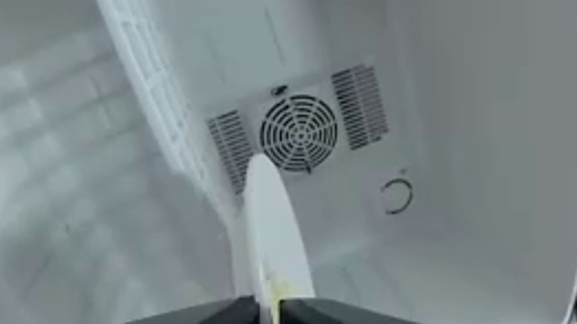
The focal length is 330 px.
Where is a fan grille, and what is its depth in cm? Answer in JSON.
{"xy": [298, 131], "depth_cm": 33.1}
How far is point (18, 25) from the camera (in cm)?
18.6
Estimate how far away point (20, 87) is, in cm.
28.3
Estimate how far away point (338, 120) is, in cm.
34.1
